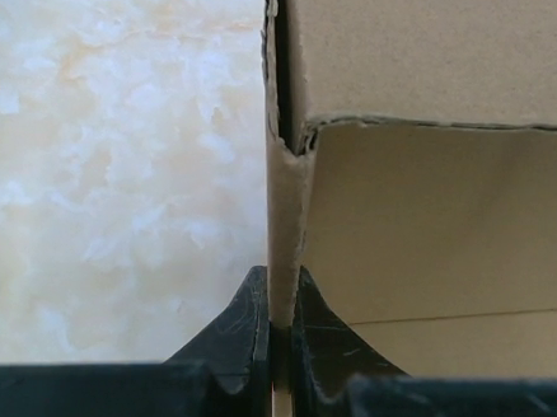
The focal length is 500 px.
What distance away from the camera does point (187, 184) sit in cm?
28.9

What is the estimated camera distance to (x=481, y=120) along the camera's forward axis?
0.072 m

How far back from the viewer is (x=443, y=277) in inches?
7.88

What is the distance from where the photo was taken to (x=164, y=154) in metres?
0.297

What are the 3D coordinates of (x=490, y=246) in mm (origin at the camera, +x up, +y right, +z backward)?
(-14, 78, -182)

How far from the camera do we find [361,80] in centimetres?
7.5

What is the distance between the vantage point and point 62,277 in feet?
0.826

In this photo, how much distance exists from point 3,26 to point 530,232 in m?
0.334

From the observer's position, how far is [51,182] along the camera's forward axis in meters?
0.276

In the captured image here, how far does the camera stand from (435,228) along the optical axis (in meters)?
0.169

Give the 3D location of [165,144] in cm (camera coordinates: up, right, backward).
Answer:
(3.9, -6.8, -30.0)

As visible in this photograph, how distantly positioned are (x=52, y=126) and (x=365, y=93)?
10.50 inches

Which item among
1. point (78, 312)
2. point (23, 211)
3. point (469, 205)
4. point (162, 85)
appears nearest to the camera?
point (469, 205)

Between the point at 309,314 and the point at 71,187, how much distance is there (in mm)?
214

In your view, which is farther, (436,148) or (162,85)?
(162,85)

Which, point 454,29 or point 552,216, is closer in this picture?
point 454,29

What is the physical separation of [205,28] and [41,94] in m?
0.120

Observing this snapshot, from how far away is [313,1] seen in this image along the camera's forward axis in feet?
0.278

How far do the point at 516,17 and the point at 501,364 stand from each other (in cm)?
19.4

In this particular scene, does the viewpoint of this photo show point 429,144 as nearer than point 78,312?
Yes

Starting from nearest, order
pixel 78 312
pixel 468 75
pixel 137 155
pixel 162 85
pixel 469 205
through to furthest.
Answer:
pixel 468 75, pixel 469 205, pixel 78 312, pixel 137 155, pixel 162 85

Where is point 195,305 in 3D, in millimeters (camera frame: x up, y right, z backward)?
(-50, -43, -256)

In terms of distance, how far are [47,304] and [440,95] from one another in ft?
0.751
